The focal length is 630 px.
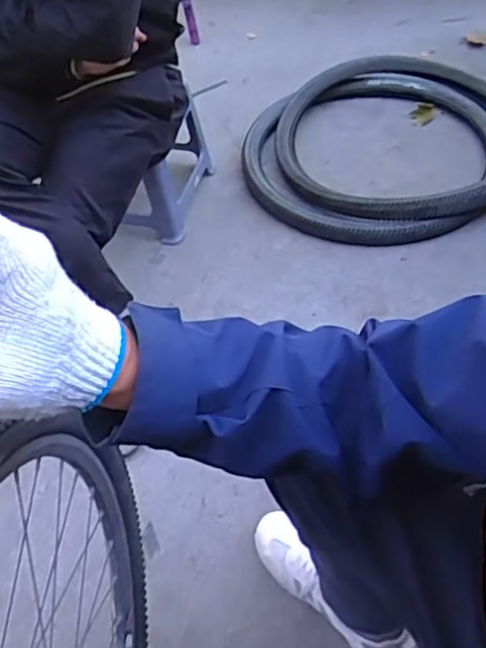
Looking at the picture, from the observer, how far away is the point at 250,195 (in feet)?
4.85

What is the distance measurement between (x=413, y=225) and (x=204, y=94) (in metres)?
0.78

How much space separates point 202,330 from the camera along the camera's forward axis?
412 millimetres

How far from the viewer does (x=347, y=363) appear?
0.44m

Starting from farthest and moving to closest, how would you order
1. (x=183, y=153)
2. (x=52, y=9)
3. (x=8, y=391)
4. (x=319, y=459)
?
(x=183, y=153) > (x=52, y=9) > (x=319, y=459) > (x=8, y=391)

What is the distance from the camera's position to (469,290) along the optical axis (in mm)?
1202

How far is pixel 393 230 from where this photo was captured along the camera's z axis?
51.17 inches

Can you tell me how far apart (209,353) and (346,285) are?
0.90m

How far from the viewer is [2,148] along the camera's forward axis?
98.0 cm

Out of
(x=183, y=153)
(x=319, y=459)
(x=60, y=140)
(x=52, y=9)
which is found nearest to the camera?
(x=319, y=459)

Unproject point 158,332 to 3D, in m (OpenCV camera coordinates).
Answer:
(-0.052, 0.005, 0.394)

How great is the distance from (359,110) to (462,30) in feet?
1.47

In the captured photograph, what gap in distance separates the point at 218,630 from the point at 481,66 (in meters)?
1.52

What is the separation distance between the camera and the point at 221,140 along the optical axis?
157.5 cm

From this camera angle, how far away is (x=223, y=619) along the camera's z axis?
94.1 cm

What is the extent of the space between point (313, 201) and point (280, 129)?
26.2 cm

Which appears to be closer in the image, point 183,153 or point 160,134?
point 160,134

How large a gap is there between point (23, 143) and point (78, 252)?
0.663 ft

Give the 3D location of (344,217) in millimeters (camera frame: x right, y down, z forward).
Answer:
(217, -227, 1329)

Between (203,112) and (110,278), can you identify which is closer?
(110,278)

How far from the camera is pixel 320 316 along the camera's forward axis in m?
1.22

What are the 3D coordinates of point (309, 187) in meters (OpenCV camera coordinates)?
(0.153, -0.313, 1.416)

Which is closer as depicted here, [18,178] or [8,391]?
[8,391]
